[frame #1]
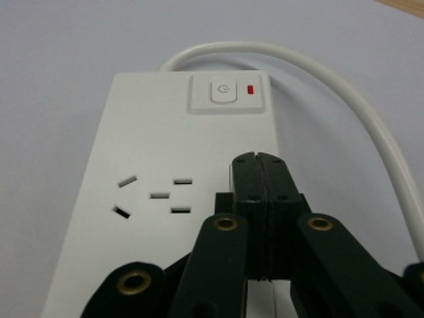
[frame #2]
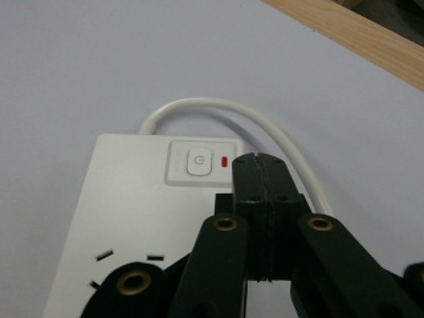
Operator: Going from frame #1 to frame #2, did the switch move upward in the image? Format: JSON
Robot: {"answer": "no"}
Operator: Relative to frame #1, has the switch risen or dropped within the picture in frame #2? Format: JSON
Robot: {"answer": "dropped"}
